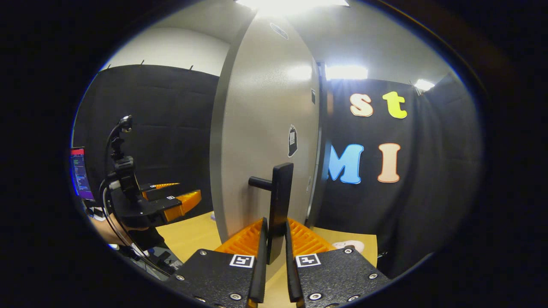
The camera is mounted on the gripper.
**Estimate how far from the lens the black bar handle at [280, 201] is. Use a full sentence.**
From the look of it, the black bar handle at [280, 201] is 4.5 inches from the camera.

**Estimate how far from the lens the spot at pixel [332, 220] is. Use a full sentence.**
From the look of it, the spot at pixel [332, 220] is 31.2 inches from the camera.

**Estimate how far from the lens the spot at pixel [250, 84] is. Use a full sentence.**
From the look of it, the spot at pixel [250, 84] is 4.2 inches from the camera.

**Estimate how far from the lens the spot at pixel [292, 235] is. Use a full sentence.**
From the look of it, the spot at pixel [292, 235] is 3.9 inches from the camera.

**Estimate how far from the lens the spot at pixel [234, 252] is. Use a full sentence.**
From the look of it, the spot at pixel [234, 252] is 2.8 inches from the camera.

